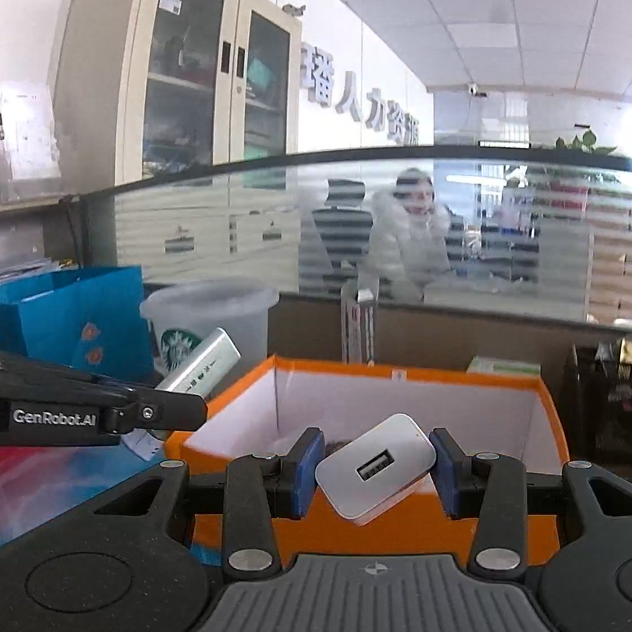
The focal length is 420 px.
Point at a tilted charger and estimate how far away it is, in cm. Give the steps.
Position in the image: (376, 470)
Endpoints: (330, 500), (427, 438)
Apparent size = sqrt((427 - 330)^2 + (500 - 438)^2) = 115 px
Actual size: about 3.6 cm
Distance from the camera = focal length * actual size / apparent size = 420 * 3.6 / 115 = 13.1 cm
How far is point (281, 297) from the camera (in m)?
0.661
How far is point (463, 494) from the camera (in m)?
0.095
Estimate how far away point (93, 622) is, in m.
0.034
